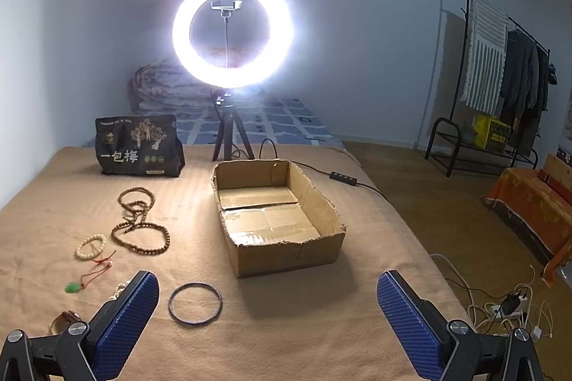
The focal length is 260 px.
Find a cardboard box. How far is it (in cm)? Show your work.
Position in the image: (279, 223)
Opposite edges: (221, 221), (331, 203)
Apparent size = √((331 − 221)² + (221 − 203)²) = 111 px
Actual size ≈ 19.4 cm
Distance = focal length × actual size / apparent size = 260 × 19.4 / 111 = 45.4 cm
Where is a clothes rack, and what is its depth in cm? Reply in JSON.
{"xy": [469, 166], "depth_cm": 180.7}
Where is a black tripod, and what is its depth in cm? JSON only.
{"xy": [229, 117], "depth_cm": 58.5}
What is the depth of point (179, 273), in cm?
35.3
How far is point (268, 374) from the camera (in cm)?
23.6
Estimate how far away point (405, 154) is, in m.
1.887
